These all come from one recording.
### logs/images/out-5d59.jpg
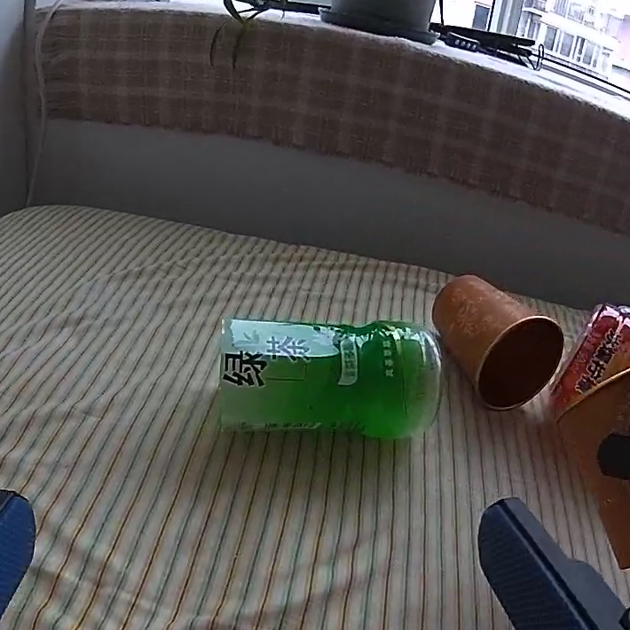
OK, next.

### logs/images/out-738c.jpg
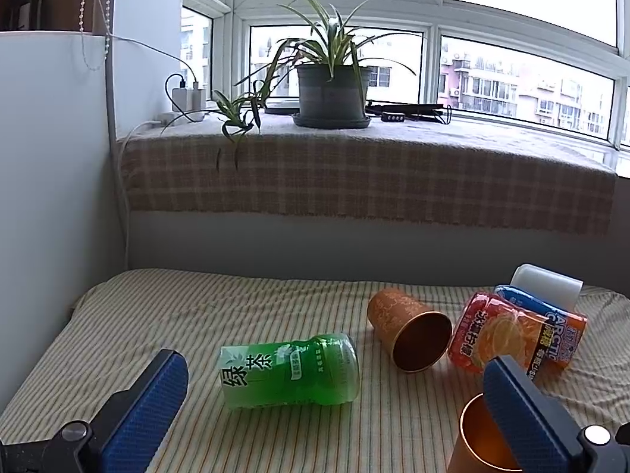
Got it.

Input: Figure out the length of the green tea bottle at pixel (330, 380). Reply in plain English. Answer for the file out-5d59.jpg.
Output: Probably 0.114 m.
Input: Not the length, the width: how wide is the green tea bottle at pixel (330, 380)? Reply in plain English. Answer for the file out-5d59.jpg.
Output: Something like 0.056 m.
